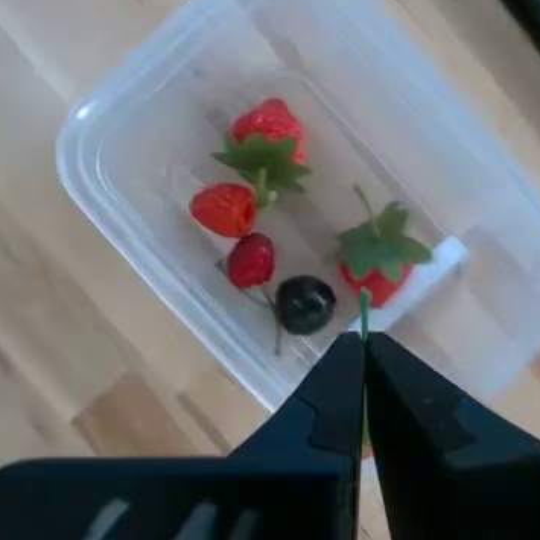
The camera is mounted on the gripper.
Prompt: Grasp planning: width of the red strawberry at [222, 204]? Answer in a sentence.
Response: It measures about 29 mm.

Prompt: The red strawberry at [222, 204] — depth? Tell me briefly.
Response: Somewhere near 212 mm.

Prompt: How far away from the viewer does the tupperware sit? Answer in a sentence.
Response: It's 233 mm away.

Prompt: Any idea how far the tupperware at [309, 49] is from the red strawberry at [222, 204]? Tell me briefly.
Response: roughly 87 mm

